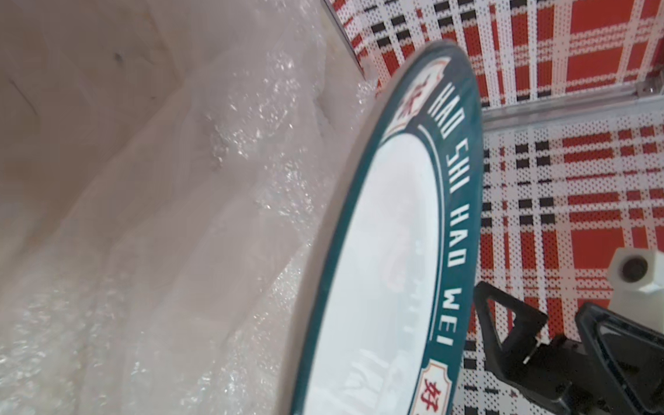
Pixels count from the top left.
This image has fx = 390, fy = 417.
The camera sees the spot at column 9, row 184 at a depth of eighteen centimetres.
In the comparison between the spot at column 440, row 167 and the spot at column 654, row 235, the closer to the camera is the spot at column 440, row 167.
Seen from the camera, the spot at column 625, row 358 lies at a depth of twenty-nine centimetres.
Judging by eye, the spot at column 77, row 233 is twenty-one centimetres from the camera.
Along the camera's viewing axis, the spot at column 494, row 346 is thirty-seven centimetres out.
Going straight from the spot at column 654, row 235 to the spot at column 440, row 167 covers seventy-three centimetres.
